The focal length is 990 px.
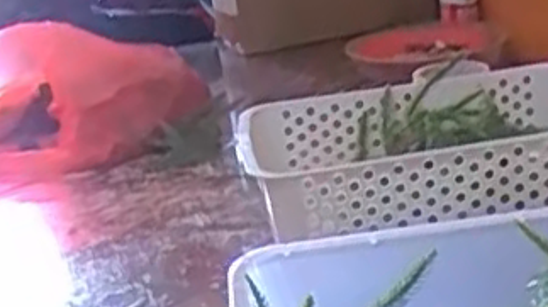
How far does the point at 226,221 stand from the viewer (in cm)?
98.2

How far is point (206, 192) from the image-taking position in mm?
1106

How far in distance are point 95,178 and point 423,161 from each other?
56.4 centimetres

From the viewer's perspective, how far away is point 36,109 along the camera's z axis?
1412mm

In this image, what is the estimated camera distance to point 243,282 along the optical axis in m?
0.472

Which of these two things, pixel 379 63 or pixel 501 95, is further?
pixel 379 63

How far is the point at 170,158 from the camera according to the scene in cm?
124.7

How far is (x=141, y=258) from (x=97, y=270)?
0.141 feet

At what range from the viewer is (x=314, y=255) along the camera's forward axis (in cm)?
49.8

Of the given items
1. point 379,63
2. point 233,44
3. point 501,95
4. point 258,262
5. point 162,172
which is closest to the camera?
point 258,262

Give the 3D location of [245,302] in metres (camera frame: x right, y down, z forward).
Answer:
(-0.013, 0.070, 0.463)

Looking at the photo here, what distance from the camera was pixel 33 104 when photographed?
141.7 cm

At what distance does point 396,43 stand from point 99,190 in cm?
64.9

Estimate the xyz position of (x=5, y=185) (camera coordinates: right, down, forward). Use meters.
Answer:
(-0.337, 0.041, 1.267)

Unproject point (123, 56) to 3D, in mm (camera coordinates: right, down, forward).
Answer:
(-212, -136, 1414)

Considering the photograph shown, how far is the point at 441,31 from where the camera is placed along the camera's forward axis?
65.25 inches

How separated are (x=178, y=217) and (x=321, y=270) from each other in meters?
0.550

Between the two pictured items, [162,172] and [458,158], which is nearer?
[458,158]

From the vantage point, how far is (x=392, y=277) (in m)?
0.502

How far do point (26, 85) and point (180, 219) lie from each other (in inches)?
18.95

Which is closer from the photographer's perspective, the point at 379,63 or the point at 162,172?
the point at 162,172

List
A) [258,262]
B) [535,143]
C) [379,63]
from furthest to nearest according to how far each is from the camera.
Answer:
[379,63], [535,143], [258,262]

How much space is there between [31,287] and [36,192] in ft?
0.635
